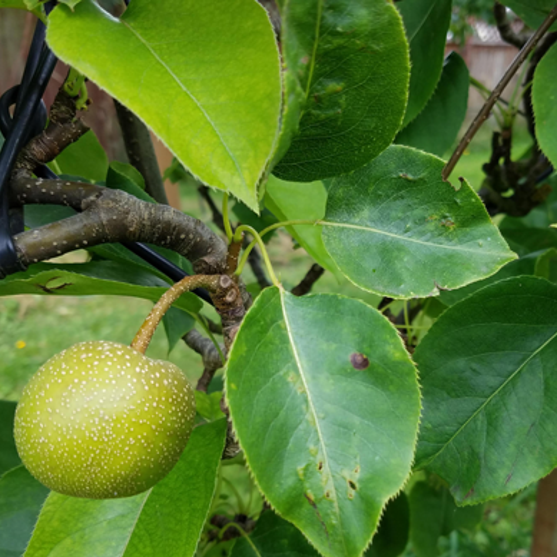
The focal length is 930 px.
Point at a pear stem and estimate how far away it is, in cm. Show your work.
Location: (168, 302)
Endpoints: (131, 344), (219, 275)
Size in pixels = √((219 - 131)² + (344 - 275)²) = 112 px
Real size ≈ 3.6 cm
Depth = focal length · real size / size in pixels = 930 · 3.6 / 112 = 29.9 cm
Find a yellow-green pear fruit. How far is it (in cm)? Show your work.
Location: (103, 421)
Endpoints: (15, 438), (194, 403)
Size in pixels = √((194 - 15)² + (438 - 403)²) = 182 px
Real size ≈ 5.6 cm
Depth = focal length · real size / size in pixels = 930 · 5.6 / 182 = 28.6 cm
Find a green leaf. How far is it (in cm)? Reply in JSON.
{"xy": [324, 413], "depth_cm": 27.5}
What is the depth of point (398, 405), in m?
0.274
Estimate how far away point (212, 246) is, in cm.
33.1
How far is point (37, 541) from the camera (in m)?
0.343
